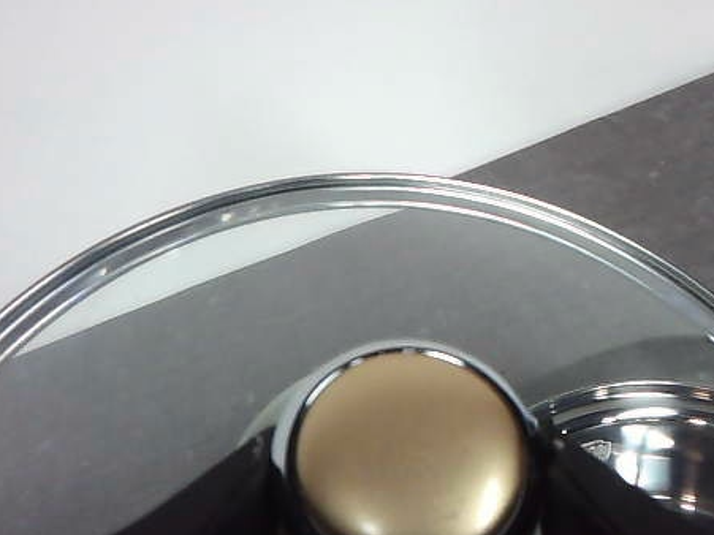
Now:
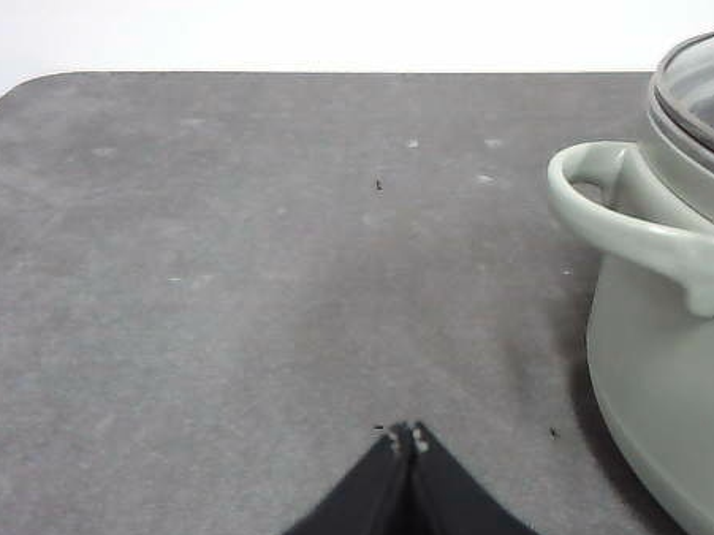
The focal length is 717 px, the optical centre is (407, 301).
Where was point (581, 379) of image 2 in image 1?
out of view
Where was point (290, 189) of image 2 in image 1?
hidden
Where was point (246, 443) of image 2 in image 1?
out of view
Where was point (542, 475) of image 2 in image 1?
out of view
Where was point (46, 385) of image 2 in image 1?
out of view
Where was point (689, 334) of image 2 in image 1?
out of view
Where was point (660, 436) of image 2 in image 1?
out of view
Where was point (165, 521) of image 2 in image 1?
out of view
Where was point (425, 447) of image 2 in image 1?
on the gripper
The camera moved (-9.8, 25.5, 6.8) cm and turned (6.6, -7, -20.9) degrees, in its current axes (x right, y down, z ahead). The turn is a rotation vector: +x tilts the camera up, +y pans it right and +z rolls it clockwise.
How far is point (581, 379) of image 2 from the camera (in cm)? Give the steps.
Same point in image 1: out of view, so can't triangulate
Estimated depth ≈ 33.3 cm
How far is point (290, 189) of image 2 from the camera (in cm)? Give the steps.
Same point in image 1: hidden, so can't triangulate
Estimated depth ≈ 51.1 cm
